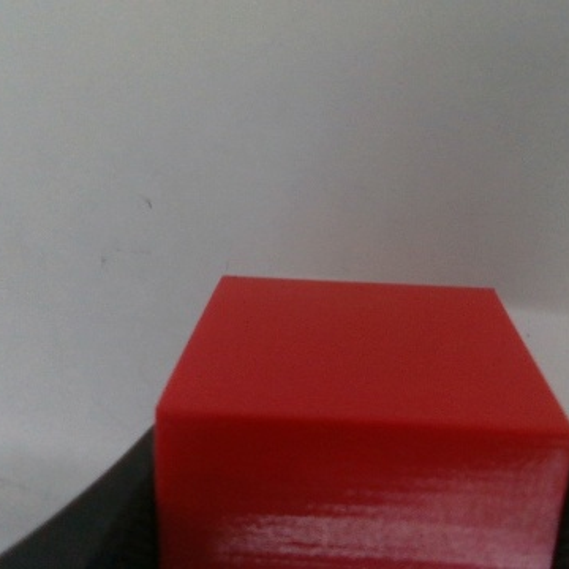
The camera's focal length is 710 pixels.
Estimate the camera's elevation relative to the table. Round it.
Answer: approx. 17 cm
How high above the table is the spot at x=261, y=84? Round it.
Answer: approx. 0 cm
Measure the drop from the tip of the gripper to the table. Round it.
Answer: approx. 7 cm
